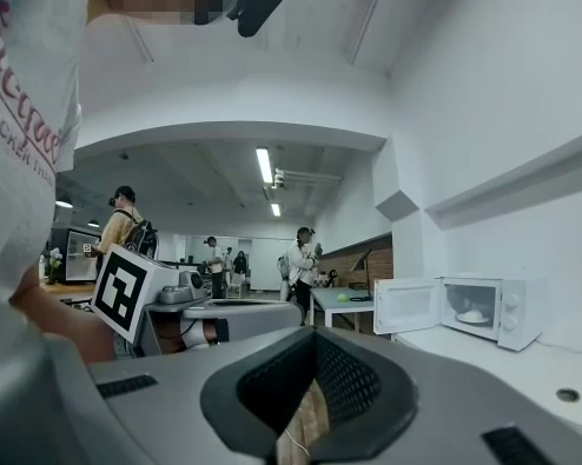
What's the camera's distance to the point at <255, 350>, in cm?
approx. 7.6 cm
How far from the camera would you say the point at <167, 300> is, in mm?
approx. 136 mm
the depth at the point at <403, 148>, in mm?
approx. 1189 mm
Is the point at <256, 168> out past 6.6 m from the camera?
no
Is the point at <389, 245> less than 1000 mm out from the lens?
no
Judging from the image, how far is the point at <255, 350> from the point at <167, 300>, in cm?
approx. 10.8 cm
